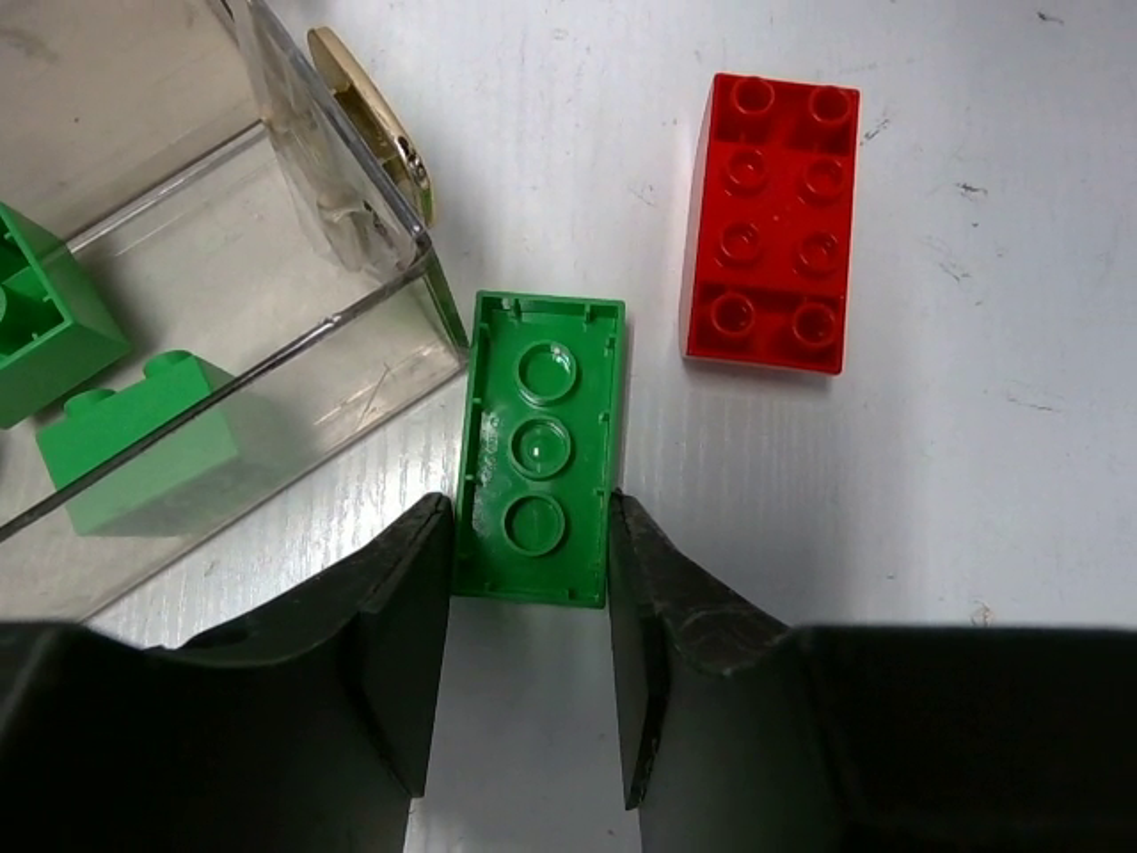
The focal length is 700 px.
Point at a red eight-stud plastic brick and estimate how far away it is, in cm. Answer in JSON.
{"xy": [771, 224], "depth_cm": 14.4}
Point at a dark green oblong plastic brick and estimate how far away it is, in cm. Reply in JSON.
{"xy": [537, 445], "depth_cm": 14.9}
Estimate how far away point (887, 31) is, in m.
0.17
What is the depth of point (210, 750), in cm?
5.1
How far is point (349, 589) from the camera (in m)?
0.09
